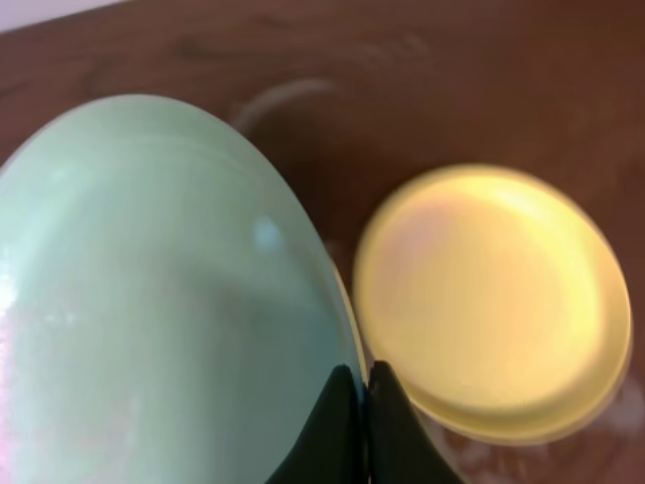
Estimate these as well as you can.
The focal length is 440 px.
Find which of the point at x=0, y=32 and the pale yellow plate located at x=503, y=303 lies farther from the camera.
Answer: The point at x=0, y=32
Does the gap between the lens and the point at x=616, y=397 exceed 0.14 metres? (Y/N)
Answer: Y
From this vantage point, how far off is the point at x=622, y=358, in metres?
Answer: Approximately 0.275 metres
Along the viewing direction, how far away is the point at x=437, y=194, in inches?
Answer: Approximately 12.8 inches
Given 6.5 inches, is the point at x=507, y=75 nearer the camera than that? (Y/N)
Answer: N
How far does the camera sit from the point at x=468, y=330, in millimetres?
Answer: Approximately 292 millimetres
